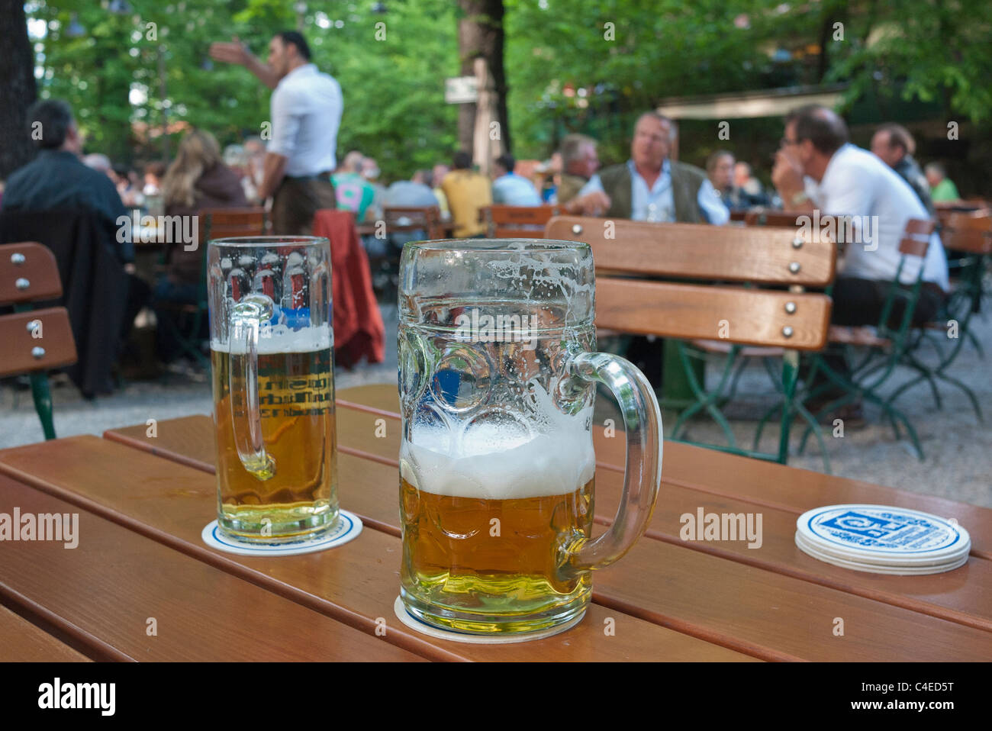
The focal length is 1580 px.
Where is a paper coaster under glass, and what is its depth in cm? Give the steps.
Position in the image: (478, 638)
Edge pixels: (397, 616), (581, 620)
Apparent size = √((581 − 397)² + (620 − 616)²) = 184 px
Physical size ≈ 10.0 cm
Depth = focal length × physical size ÷ apparent size = 1580 × 10.0 ÷ 184 = 85.9 cm
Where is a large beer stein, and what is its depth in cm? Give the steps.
Position in the image: (509, 436)
Edge pixels: (503, 239), (515, 632)
Apparent size = √((515 − 503)² + (632 − 239)²) = 393 px
Physical size ≈ 21.2 cm
Depth = focal length × physical size ÷ apparent size = 1580 × 21.2 ÷ 393 = 85.2 cm
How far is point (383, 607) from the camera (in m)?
0.882
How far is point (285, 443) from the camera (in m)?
0.944
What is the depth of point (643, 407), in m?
0.832
